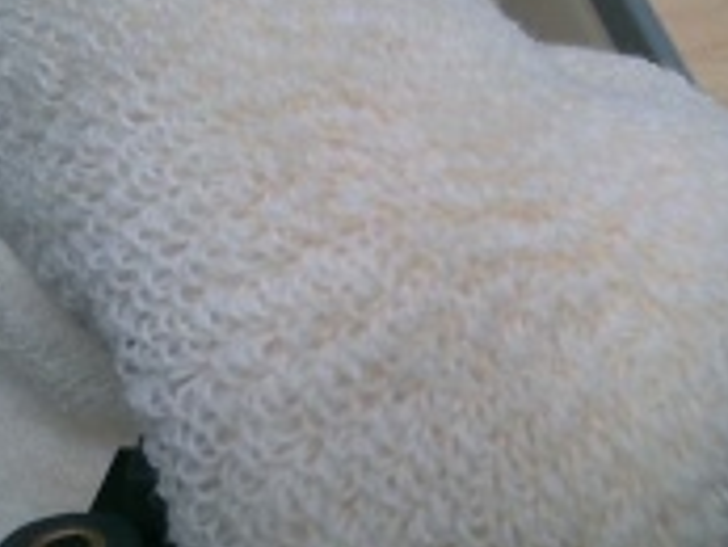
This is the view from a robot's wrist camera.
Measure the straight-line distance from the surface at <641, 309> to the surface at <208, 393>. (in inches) 1.5
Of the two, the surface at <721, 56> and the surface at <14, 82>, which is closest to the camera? surface at <14, 82>
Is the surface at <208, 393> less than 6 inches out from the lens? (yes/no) Yes
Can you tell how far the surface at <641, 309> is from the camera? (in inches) 3.1
